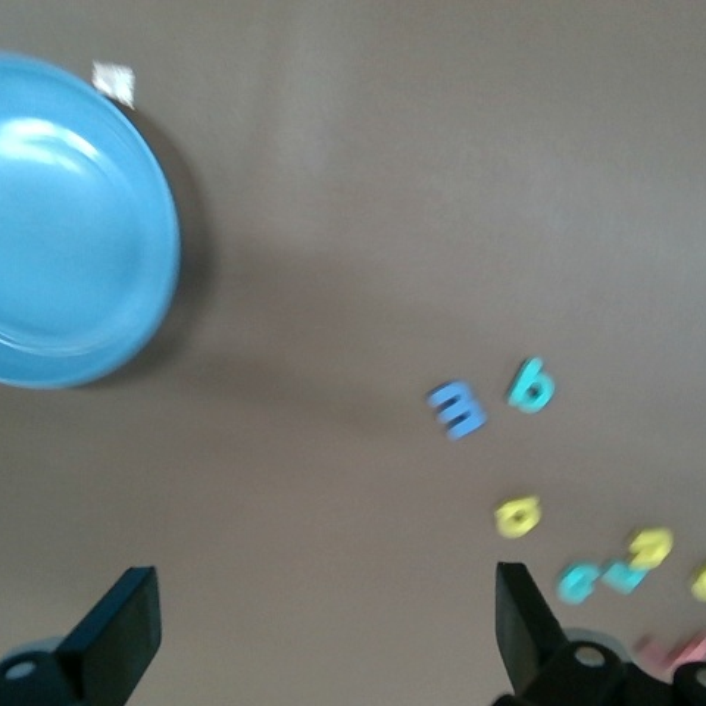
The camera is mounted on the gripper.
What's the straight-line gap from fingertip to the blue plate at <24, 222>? Around 328 millimetres to the blue plate at <24, 222>.
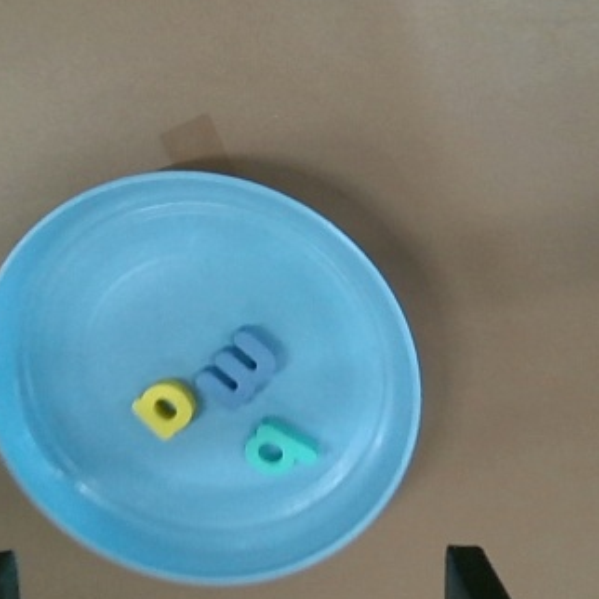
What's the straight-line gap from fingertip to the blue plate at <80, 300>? Around 189 millimetres to the blue plate at <80, 300>.
